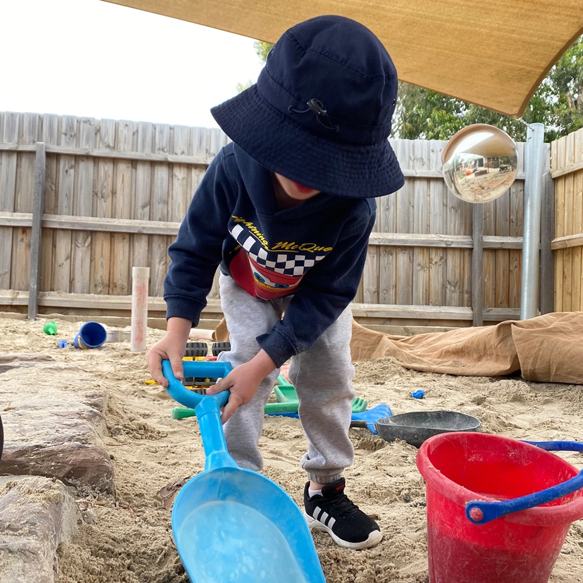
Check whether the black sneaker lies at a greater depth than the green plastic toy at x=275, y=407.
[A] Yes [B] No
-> B
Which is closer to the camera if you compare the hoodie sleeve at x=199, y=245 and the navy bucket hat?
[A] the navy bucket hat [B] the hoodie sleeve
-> A
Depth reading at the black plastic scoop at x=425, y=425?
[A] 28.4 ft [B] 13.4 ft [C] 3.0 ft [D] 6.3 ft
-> D
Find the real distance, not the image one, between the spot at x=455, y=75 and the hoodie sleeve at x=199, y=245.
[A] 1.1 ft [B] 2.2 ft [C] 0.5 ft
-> B
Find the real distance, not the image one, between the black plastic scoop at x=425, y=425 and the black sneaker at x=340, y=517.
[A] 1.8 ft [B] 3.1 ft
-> A
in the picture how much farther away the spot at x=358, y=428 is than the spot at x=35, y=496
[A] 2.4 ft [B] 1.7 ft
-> A
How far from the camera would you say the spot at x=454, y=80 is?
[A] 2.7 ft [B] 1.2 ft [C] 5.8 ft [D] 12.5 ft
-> C
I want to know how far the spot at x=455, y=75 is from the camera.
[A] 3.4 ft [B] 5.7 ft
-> B
